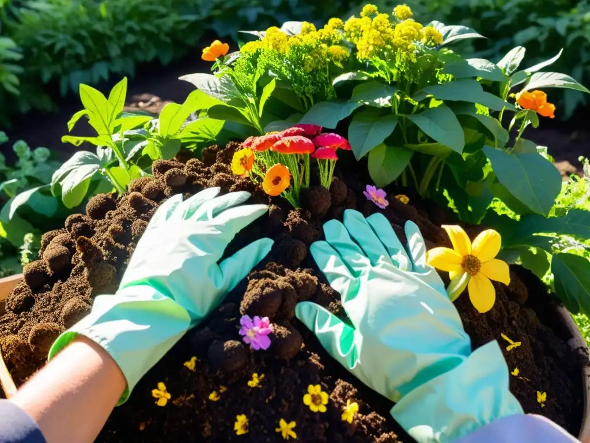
estimated depth of the gardening glove at pixel (171, 280): 77.9 centimetres
pixel (241, 321) z-depth: 76.0 centimetres
estimated depth of the yellow flower at pixel (471, 265): 81.1 centimetres
depth at the green leaf at pixel (526, 177): 91.7 centimetres
nearer the camera, pixel (261, 377) or pixel (217, 179): pixel (261, 377)
sensor-to-glove cuff at pixel (130, 329) distance: 72.3 centimetres
